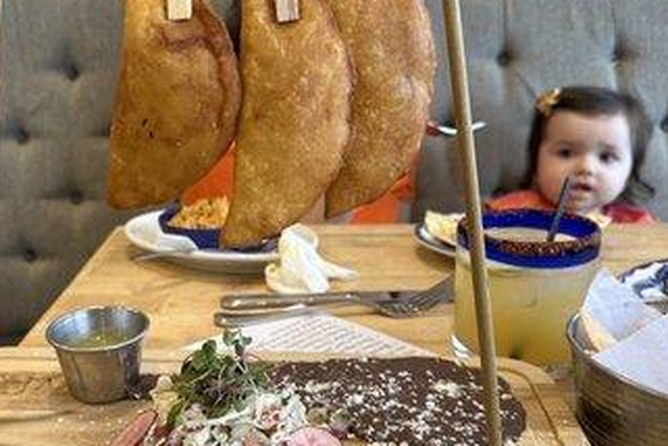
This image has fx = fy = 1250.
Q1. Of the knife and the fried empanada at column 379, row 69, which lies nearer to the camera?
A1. The closer one is the fried empanada.

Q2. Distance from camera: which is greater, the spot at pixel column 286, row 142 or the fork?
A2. Looks like the fork.

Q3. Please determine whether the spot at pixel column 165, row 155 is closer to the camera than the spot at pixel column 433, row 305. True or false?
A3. true

